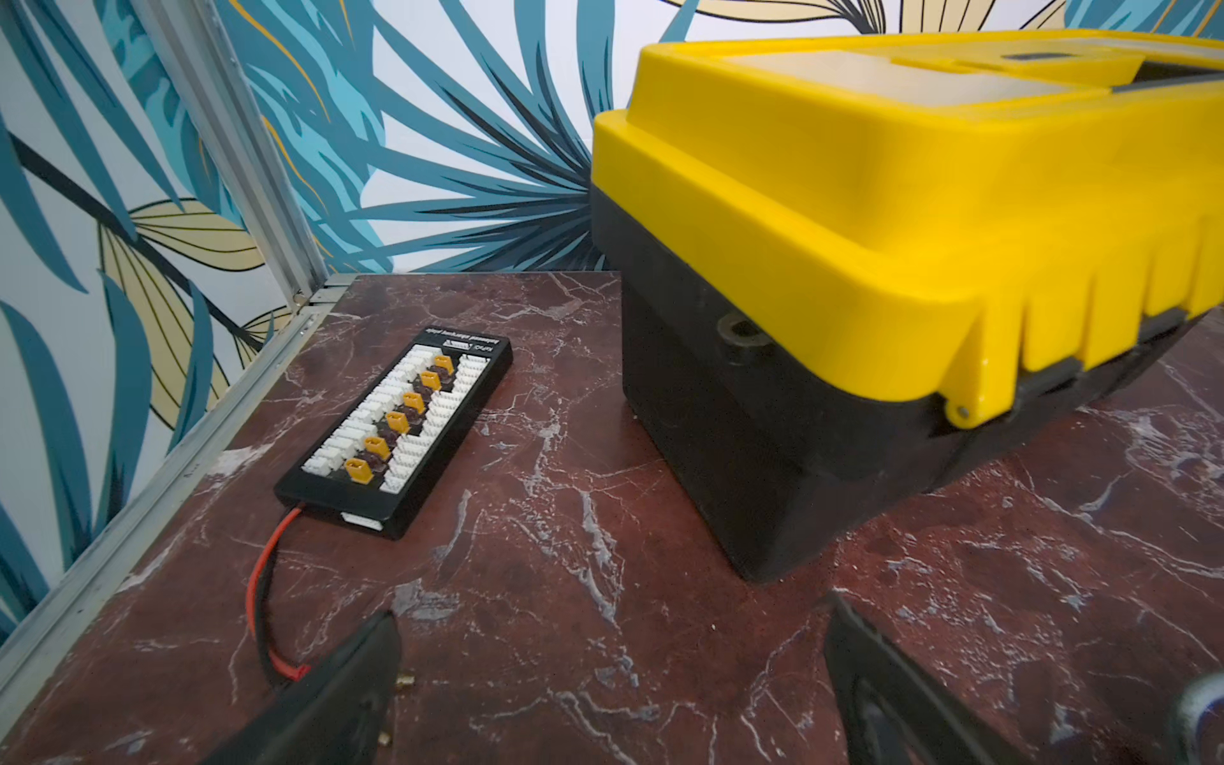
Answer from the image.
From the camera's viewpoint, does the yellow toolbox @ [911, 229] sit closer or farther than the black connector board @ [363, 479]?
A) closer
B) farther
A
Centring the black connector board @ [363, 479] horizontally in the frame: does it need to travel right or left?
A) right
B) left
A
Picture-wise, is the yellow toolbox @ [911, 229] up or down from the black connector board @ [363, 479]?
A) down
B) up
B
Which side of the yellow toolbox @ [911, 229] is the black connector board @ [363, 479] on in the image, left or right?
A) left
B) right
A
